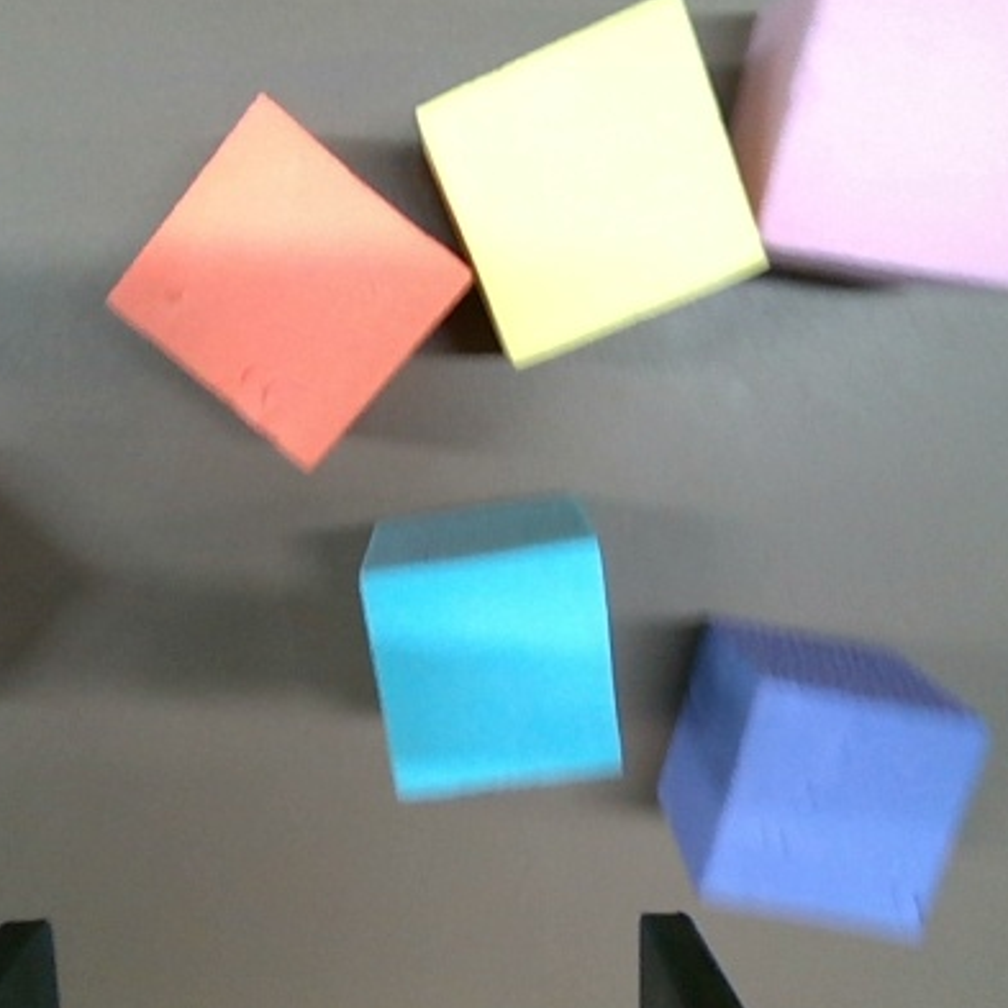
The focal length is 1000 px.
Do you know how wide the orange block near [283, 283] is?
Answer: around 62 mm
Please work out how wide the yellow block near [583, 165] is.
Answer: around 59 mm
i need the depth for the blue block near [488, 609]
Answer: around 245 mm
